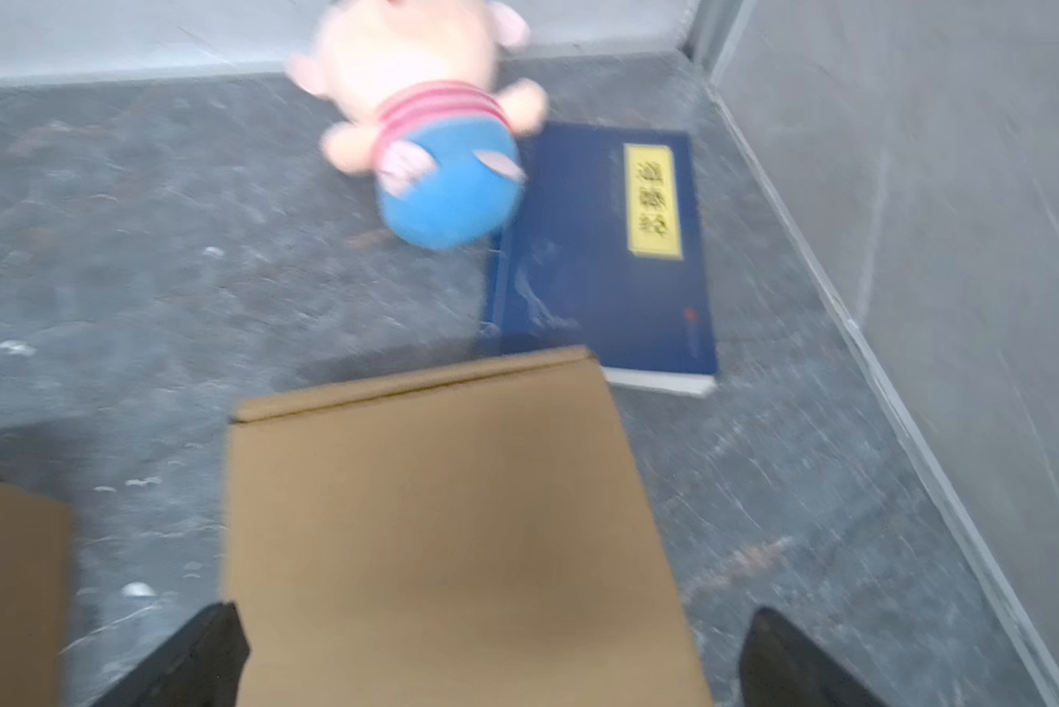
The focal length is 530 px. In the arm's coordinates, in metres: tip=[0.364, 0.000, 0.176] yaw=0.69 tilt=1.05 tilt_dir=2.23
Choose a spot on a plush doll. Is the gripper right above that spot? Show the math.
Plush doll: at (400, 64)
Spot straight below the gripper: (468, 667)
Offset right in the image ≈ -0.044 m
Offset up in the image ≈ 0.272 m
Image right, in the arm's axes = (cos(yaw), sin(yaw)) = (cos(0.69), sin(0.69)) = (0.771, 0.637)
Image up, in the arm's axes = (-sin(yaw), cos(yaw)) = (-0.637, 0.771)
Move = offset right · image right + offset up · image up = -0.044 · (0.771, 0.637) + 0.272 · (-0.637, 0.771) = (-0.207, 0.182) m
Target = tip + move = (0.364, 0.000) + (-0.207, 0.182) = (0.157, 0.182) m
Length of the move = √((-0.207)² + 0.182²) = 0.276 m
Lined up (within 0.02 m)? 0.276 ≥ 0.02, so no
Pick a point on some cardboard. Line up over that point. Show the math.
Cardboard: at (447, 574)
Spot straight below the gripper: (468, 667)
Offset right in the image ≈ -0.008 m
Offset up in the image ≈ 0.028 m
Image right, in the arm's axes = (cos(yaw), sin(yaw)) = (cos(0.69), sin(0.69)) = (0.771, 0.637)
Image up, in the arm's axes = (-sin(yaw), cos(yaw)) = (-0.637, 0.771)
Move = offset right · image right + offset up · image up = -0.008 · (0.771, 0.637) + 0.028 · (-0.637, 0.771) = (-0.024, 0.016) m
Target = tip + move = (0.364, 0.000) + (-0.024, 0.016) = (0.340, 0.016) m
Length of the move = √((-0.024)² + 0.016²) = 0.029 m
Lined up to begin with (within 0.02 m)? 0.029 ≥ 0.02, so no
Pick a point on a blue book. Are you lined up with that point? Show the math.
Blue book: at (596, 276)
Spot straight below the gripper: (468, 667)
Offset right in the image ≈ 0.073 m
Offset up in the image ≈ 0.186 m
Image right, in the arm's axes = (cos(yaw), sin(yaw)) = (cos(0.69), sin(0.69)) = (0.771, 0.637)
Image up, in the arm's axes = (-sin(yaw), cos(yaw)) = (-0.637, 0.771)
Move = offset right · image right + offset up · image up = 0.073 · (0.771, 0.637) + 0.186 · (-0.637, 0.771) = (-0.062, 0.190) m
Target = tip + move = (0.364, 0.000) + (-0.062, 0.190) = (0.302, 0.190) m
Length of the move = √((-0.062)² + 0.190²) = 0.200 m
Lined up (within 0.02 m)? 0.200 ≥ 0.02, so no
